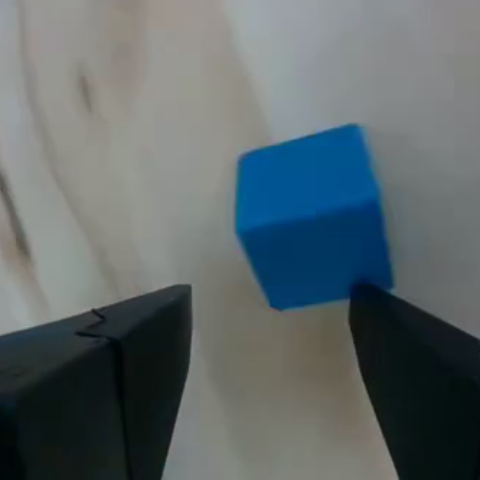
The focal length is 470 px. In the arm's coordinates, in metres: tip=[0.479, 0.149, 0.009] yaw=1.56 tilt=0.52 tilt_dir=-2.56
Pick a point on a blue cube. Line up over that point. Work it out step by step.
Blue cube: at (307, 192)
Spot straight below the gripper: (271, 306)
Gap right in the image ~ 0.011 m
Gap up in the image ~ 0.025 m
Image right, in the arm's axes = (cos(yaw), sin(yaw)) = (cos(1.56), sin(1.56)) = (0.011, 1.000)
Image up, in the arm's axes = (-sin(yaw), cos(yaw)) = (-1.000, 0.011)
Move = gap right * image right + gap up * image up = 0.011 * (0.011, 1.000) + 0.025 * (-1.000, 0.011) = (-0.025, 0.011) m
New position = tip + move = (0.479, 0.149) + (-0.025, 0.011) = (0.454, 0.160) m
Length of the move = sqrt((-0.025)**2 + 0.011**2) = 0.027 m
Lined up before moving (within 0.02 m)? 0.027 >= 0.02, so no
